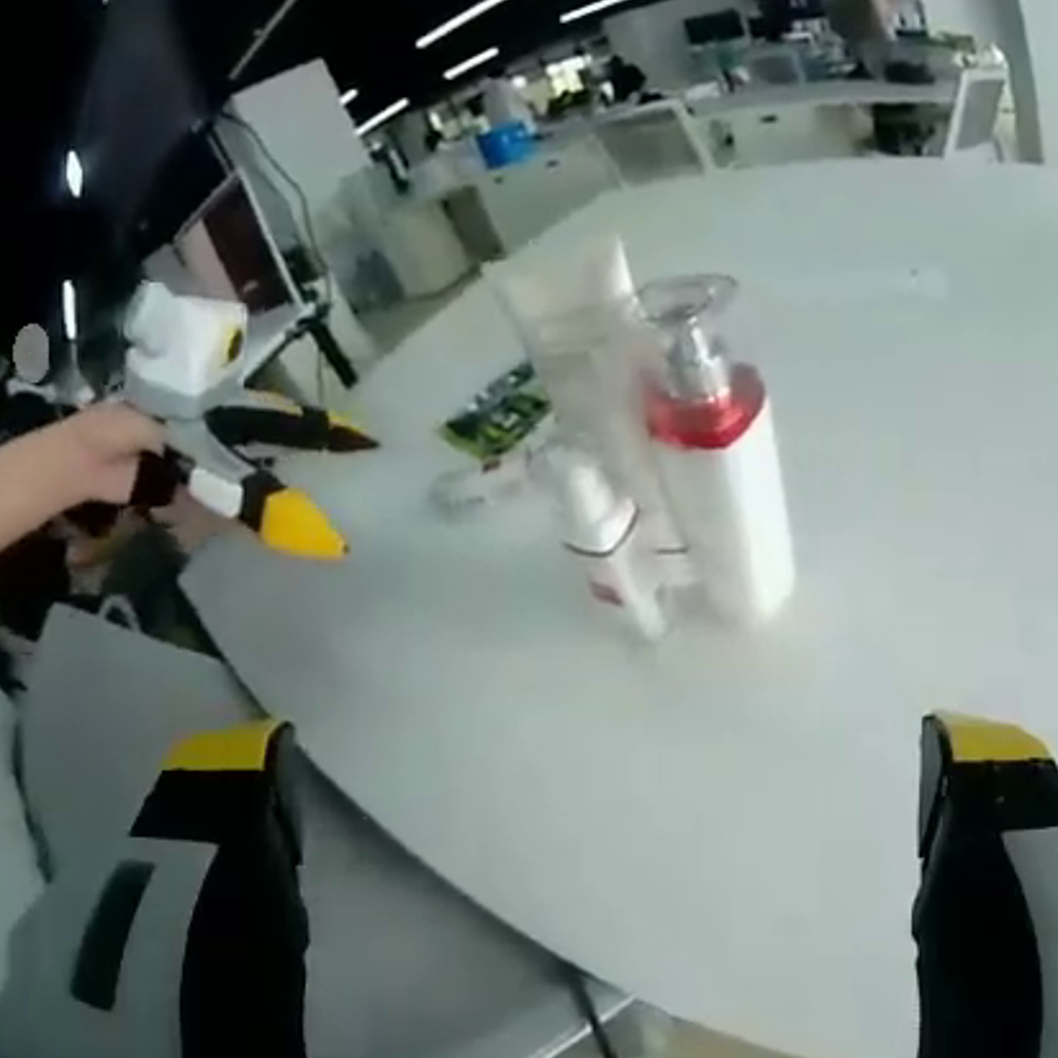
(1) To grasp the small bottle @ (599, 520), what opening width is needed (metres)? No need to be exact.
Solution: 0.03
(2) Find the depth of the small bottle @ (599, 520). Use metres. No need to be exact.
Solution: 0.21
